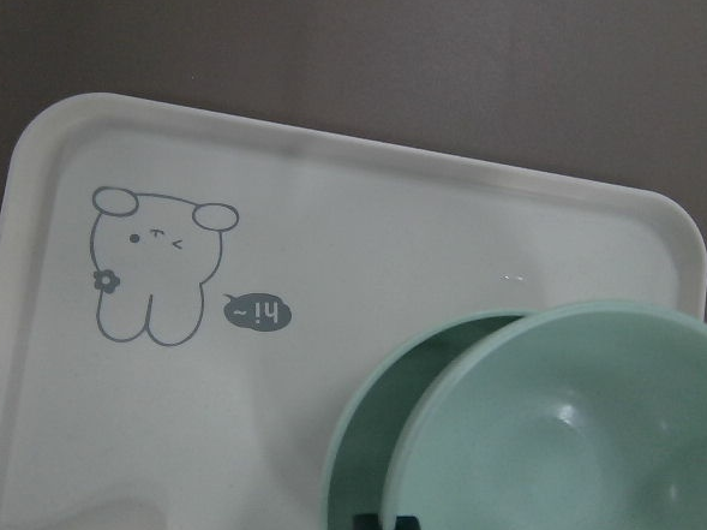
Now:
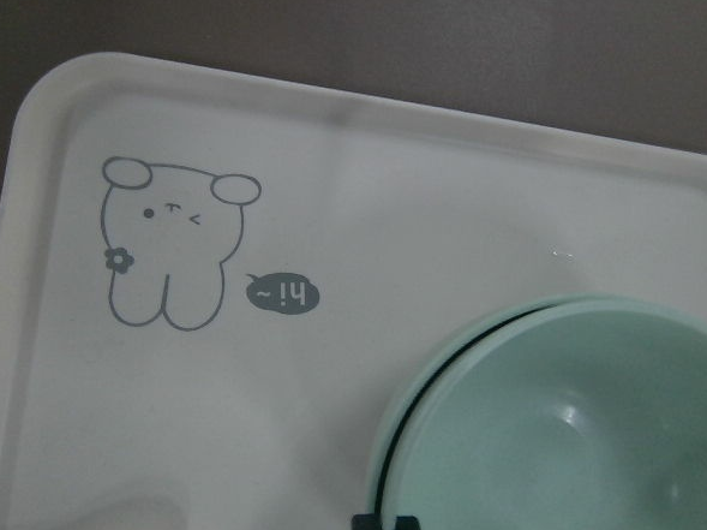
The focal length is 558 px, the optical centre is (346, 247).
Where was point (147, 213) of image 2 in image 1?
[132, 238]
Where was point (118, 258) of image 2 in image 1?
[105, 280]
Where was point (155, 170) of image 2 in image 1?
[141, 198]
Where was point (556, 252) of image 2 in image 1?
[507, 277]
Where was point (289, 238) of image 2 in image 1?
[264, 262]
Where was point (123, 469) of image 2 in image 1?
[107, 473]
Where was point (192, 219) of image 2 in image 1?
[175, 244]
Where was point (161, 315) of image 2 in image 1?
[145, 332]
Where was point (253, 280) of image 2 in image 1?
[231, 300]
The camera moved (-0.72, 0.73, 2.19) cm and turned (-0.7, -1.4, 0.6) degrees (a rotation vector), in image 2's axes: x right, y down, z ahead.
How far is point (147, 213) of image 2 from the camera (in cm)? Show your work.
Match in image 1: (132, 238)
Lens distortion: small
Corrected for the turn = (132, 238) rotated by (0.7, 1.4, -0.6) degrees = (147, 233)
Shift in y = 233 - 213 = 20 px
Pixels from centre = 233 - 247 = -14 px
Depth = (focal length · move down - pixels from centre · move ahead) / shift = (558 · 0.73 - (-14) · 2.19) / 20 = (407.34 - (-30.66)) / 20 = 438 / 20 = 21.9 cm
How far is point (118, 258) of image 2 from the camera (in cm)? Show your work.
Match in image 1: (105, 280)
Lens distortion: small
Corrected for the turn = (105, 280) rotated by (0.7, 1.4, -0.6) degrees = (121, 275)
Shift in y = 275 - 258 = 17 px
Pixels from centre = 275 - 247 = 28 px
Depth = (focal length · move down - pixels from centre · move ahead) / shift = (558 · 0.73 - 28 · 2.19) / 17 = (407.34 - 61.32) / 17 = 346.02 / 17 = 20.4 cm
